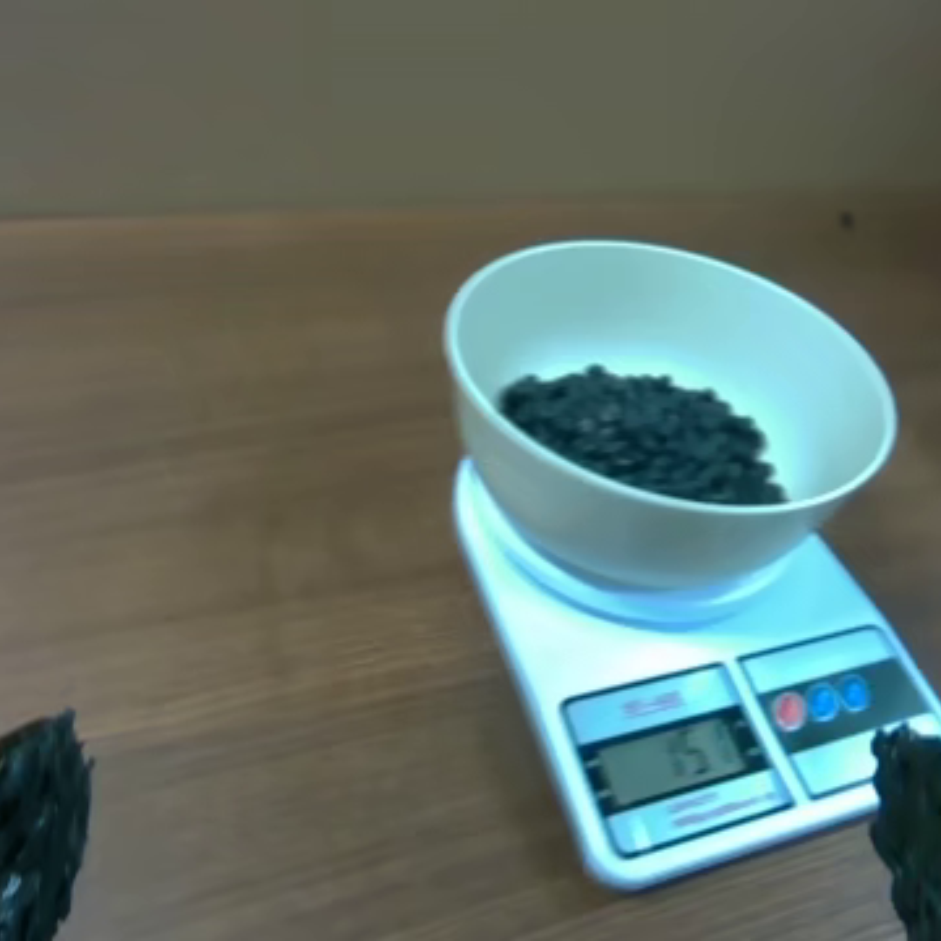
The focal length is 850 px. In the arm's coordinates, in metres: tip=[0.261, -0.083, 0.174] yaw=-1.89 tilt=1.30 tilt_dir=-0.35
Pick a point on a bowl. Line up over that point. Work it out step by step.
Bowl: at (670, 511)
Where the gripper would land: below the picture
Gap right in the picture ≈ 0.059 m
Gap up in the picture ≈ 0.133 m
Picture right, in the arm's axes = (cos(yaw), sin(yaw)) = (cos(-1.89), sin(-1.89)) = (-0.314, -0.949)
Picture up, in the arm's axes = (-sin(yaw), cos(yaw)) = (0.949, -0.314)
Move = gap right * picture right + gap up * picture up = 0.059 * (-0.314, -0.949) + 0.133 * (0.949, -0.314) = (0.108, -0.098) m
Goal = tip + move = (0.261, -0.083) + (0.108, -0.098) = (0.369, -0.181) m
Distance to move = sqrt(0.108^2 + (-0.098)^2) = 0.146 m
Already lined up (within 0.02 m)? 0.146 >= 0.02, so no
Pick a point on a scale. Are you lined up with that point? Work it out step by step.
Scale: at (712, 759)
Where the gripper would land: below the picture
Gap right in the picture ≈ 0.090 m
Gap up in the picture ≈ 0.101 m
Picture right, in the arm's axes = (cos(yaw), sin(yaw)) = (cos(-1.89), sin(-1.89)) = (-0.314, -0.949)
Picture up, in the arm's axes = (-sin(yaw), cos(yaw)) = (0.949, -0.314)
Move = gap right * picture right + gap up * picture up = 0.090 * (-0.314, -0.949) + 0.101 * (0.949, -0.314) = (0.068, -0.117) m
Goal = tip + move = (0.261, -0.083) + (0.068, -0.117) = (0.329, -0.200) m
Distance to move = sqrt(0.068^2 + (-0.117)^2) = 0.135 m
Lined up (within 0.02 m)? 0.135 >= 0.02, so no
